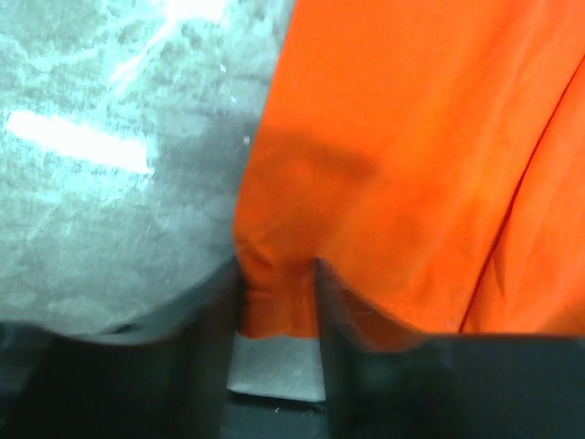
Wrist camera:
**What's the spatial distance between the surface at <51, 202> and the surface at <125, 244>? A rough figure will do.**
29mm.

**The surface at <51, 202> — depth? A rough figure will do.**
128mm.

**Any idea how far the surface at <288, 106> is from the surface at <251, 121>? A rough figure will do.**
15mm.

**How far into the scene is the surface at <251, 121>, counting from the camera? A rough figure will do.**
134mm.

**Report the point-to-point distance between the surface at <493, 91> and the surface at <46, 230>. A rough figure will do.**
179mm.

**Please verify whether the lens is less than 200mm from the surface at <46, 230>. Return a boolean.**
True

